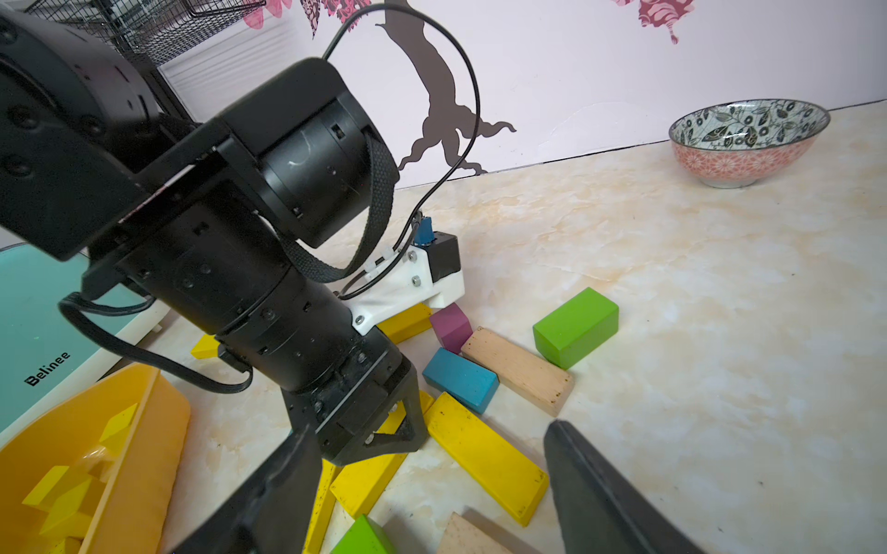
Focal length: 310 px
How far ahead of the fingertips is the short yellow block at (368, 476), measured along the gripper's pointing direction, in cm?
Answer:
approximately 7.3 centimeters
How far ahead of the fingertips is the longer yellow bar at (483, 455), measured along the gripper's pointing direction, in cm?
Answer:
approximately 7.2 centimeters
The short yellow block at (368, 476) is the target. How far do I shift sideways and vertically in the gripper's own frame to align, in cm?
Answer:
left 4.7 centimeters, then down 13.7 centimeters
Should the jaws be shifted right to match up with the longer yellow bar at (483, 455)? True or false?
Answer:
true
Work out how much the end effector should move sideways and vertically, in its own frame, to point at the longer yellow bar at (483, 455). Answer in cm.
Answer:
right 3.4 centimeters, then down 11.3 centimeters
